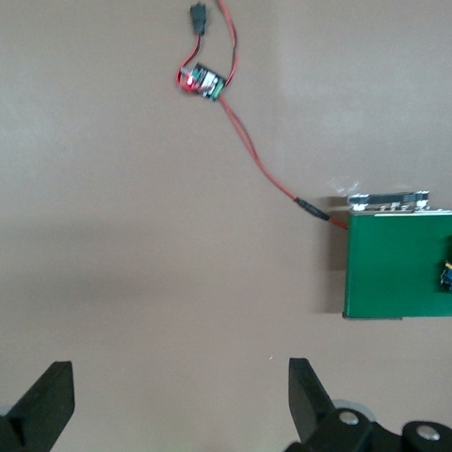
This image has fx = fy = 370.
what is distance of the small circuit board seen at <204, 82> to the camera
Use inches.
approximately 20.4 inches
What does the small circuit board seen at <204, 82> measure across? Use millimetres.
approximately 36 millimetres
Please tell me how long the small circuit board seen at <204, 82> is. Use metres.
approximately 0.061 metres
